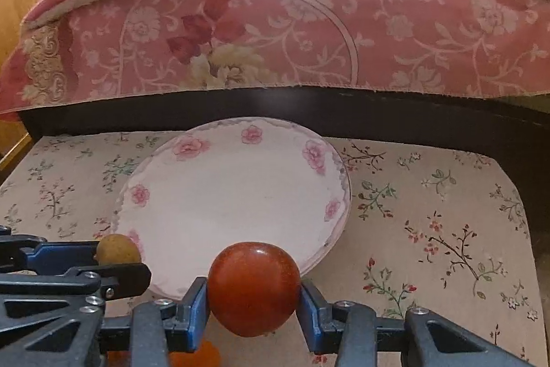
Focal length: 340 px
> Which is the closer of the two, the brown fruit or the floral cloth? Use a full sentence.
Looking at the brown fruit and the floral cloth, the camera sits closer to the brown fruit.
> Looking at the picture, what's the actual width of the red tomato? A rough figure will do. Use a full sentence.
The real width of the red tomato is roughly 0.04 meters.
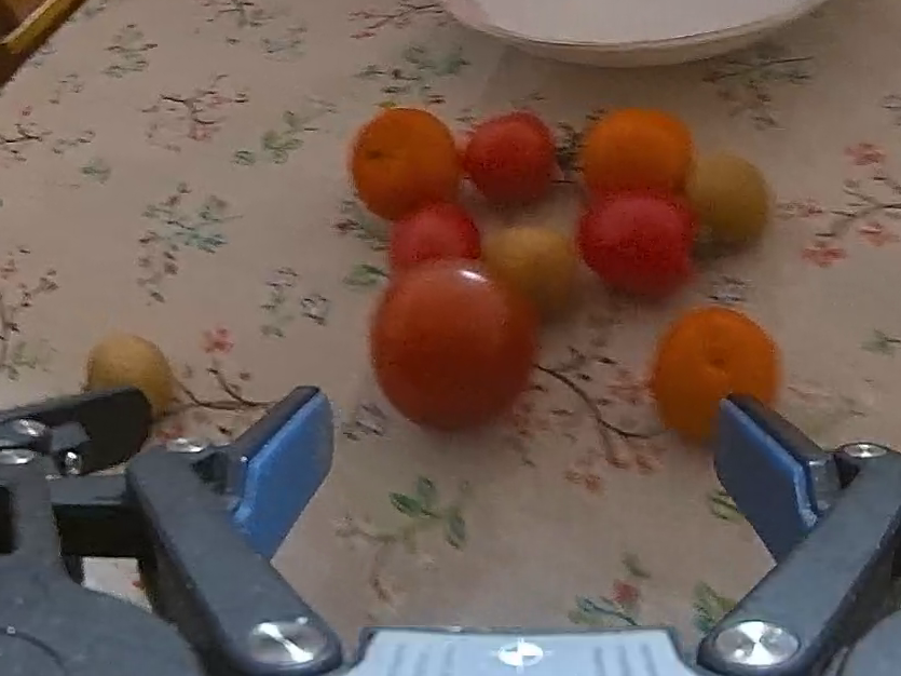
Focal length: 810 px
> Looking at the picture, what's the actual width of the big red tomato? A rough figure will do. Use a full sentence.
The real width of the big red tomato is roughly 0.04 meters.
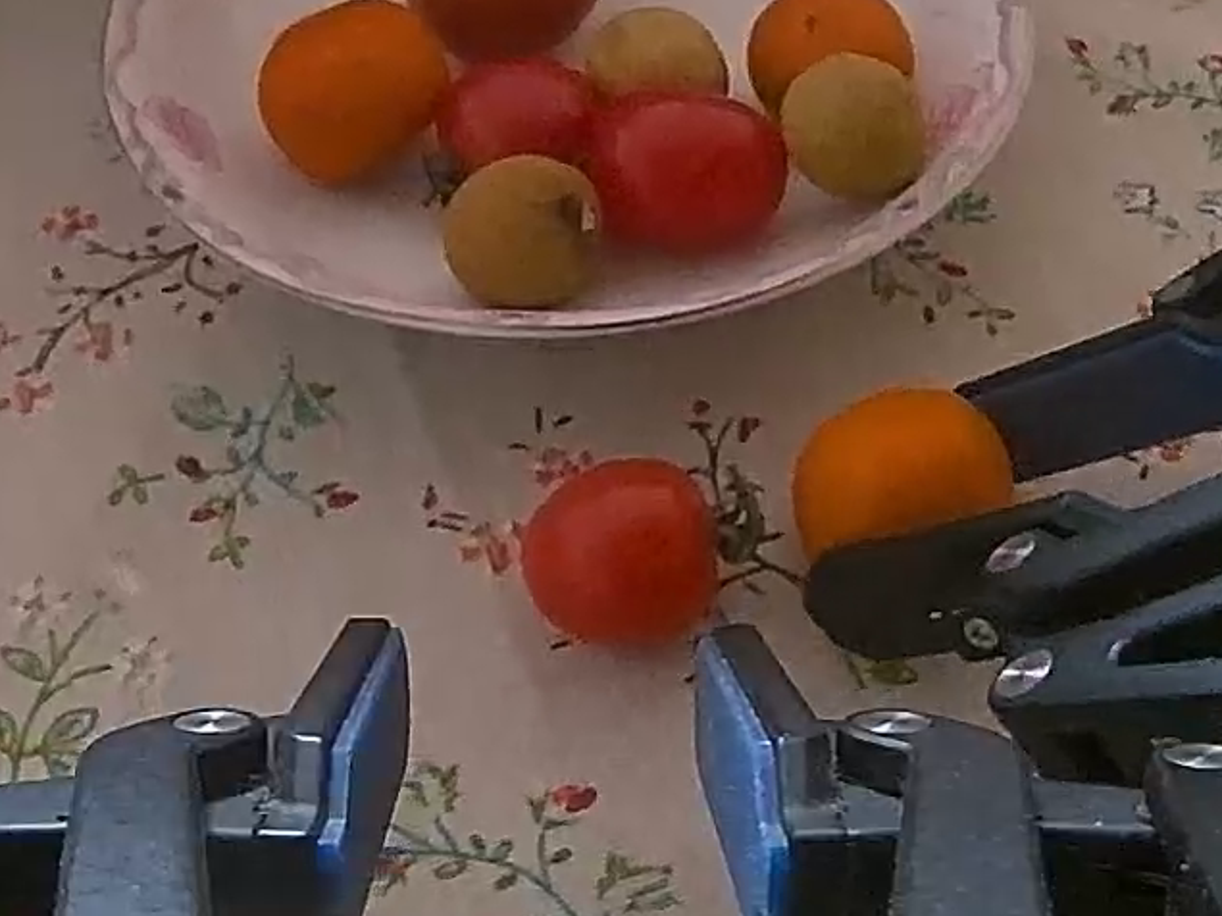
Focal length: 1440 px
> Looking at the picture, what's the actual width of the loose red tomato? A rough figure will do. Use a full sentence.
The real width of the loose red tomato is roughly 0.03 meters.
